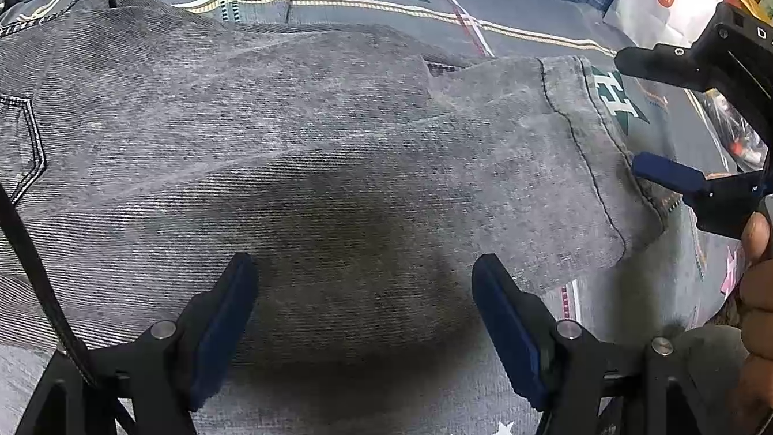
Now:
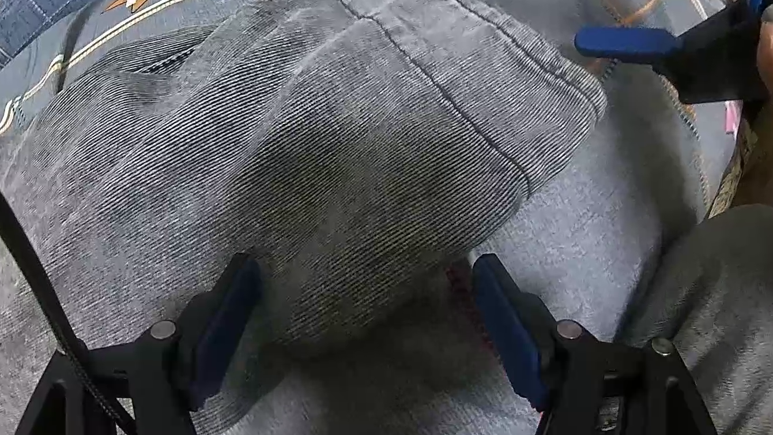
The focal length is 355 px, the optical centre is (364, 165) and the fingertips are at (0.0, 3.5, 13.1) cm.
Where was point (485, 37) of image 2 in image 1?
[617, 159]
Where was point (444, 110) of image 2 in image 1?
[593, 192]
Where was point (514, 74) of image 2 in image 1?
[627, 189]
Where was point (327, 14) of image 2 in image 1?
[537, 98]
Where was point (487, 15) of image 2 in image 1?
[620, 146]
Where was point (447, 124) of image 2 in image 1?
[593, 200]
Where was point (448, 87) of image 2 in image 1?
[596, 180]
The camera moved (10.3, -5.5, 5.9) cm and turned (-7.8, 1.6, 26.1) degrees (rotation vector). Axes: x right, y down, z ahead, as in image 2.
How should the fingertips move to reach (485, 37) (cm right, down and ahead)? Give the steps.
Same point in image 1: (617, 159)
Lens distortion: too large to triangulate
Estimated depth ≈ 16.3 cm
Right of the camera ≈ 6.1 cm
Down from the camera ≈ -6.5 cm
Offset = (right, down, depth) - fingertips = (6.1, -6.5, 16.3) - (0.0, 3.5, 13.1) = (6.1, -10.0, 3.2) cm
Would the fingertips close on that exact spot? no
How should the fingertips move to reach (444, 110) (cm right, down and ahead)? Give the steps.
Same point in image 1: (593, 192)
Lens distortion: too large to triangulate
Estimated depth ≈ 14.6 cm
Right of the camera = (x - centre x) × depth / focal length = (444 - 364) × 14.6 / 355 = 3.3 cm
Down from the camera = (y - centre y) × depth / focal length = (110 - 165) × 14.6 / 355 = -2.3 cm
Offset = (right, down, depth) - fingertips = (3.3, -2.3, 14.6) - (0.0, 3.5, 13.1) = (3.3, -5.8, 1.5) cm
Would the fingertips close on that exact spot? no
